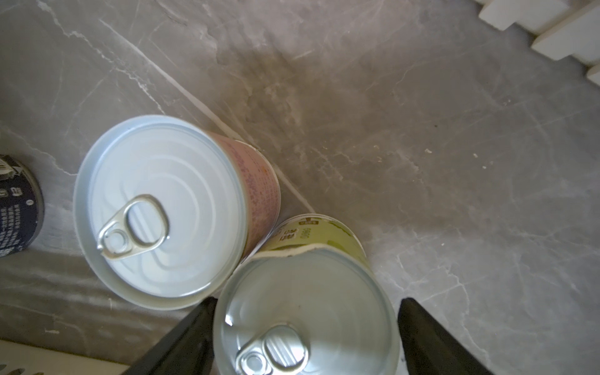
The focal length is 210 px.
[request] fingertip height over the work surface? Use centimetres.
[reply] 5.4
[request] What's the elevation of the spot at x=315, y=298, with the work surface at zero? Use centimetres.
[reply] 6.5
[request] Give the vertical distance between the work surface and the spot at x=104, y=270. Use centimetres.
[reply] 6.1
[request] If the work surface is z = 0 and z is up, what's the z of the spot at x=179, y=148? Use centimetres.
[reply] 6.2
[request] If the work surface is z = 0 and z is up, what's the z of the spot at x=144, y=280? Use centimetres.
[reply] 6.0
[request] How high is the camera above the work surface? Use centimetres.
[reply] 14.5
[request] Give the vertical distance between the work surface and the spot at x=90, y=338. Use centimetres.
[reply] 0.0
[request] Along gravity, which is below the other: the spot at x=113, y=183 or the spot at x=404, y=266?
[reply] spot at x=404, y=266
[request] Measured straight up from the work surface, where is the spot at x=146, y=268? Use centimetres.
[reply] 6.0
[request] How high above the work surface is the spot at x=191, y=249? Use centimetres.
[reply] 6.1
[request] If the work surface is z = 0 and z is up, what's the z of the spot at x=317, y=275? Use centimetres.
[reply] 6.5
